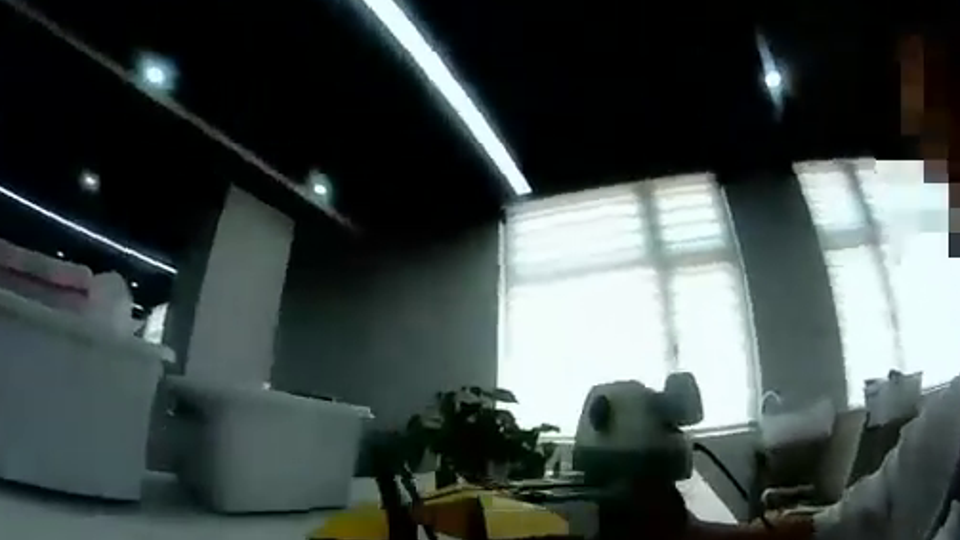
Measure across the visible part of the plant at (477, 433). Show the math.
True size: about 40.5 cm
Edges: (401, 437), (555, 430)
Apparent size = sqrt((555 - 401)^2 + (437 - 430)^2) = 154 px
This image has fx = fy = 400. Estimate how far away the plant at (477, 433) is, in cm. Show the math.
Distance from the camera = focal length * true size / apparent size = 400 * 40.5 / 154 = 105.2 cm
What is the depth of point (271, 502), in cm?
64.7
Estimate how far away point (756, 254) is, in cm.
202.6
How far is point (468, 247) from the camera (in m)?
3.174
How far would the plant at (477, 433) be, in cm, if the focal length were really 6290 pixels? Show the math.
Distance from the camera = focal length * true size / apparent size = 6290 * 40.5 / 154 = 1654.2 cm
